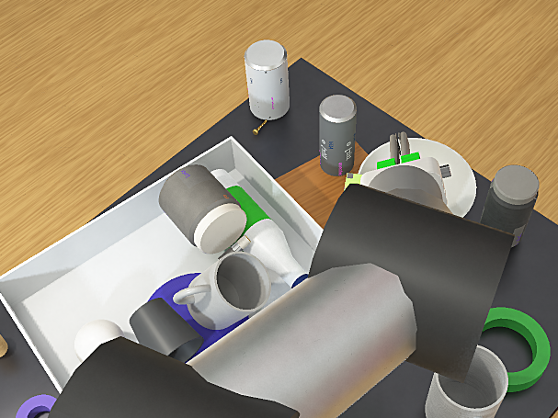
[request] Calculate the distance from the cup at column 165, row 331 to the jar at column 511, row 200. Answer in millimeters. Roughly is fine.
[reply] 479
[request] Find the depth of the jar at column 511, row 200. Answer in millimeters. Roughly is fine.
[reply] 1040
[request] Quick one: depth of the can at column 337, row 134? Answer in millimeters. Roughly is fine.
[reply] 1134
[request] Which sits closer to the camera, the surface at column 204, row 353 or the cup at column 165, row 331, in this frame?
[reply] surface at column 204, row 353
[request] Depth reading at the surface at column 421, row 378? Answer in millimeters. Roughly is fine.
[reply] 1030
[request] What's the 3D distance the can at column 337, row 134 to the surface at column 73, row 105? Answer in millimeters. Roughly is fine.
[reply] 1568
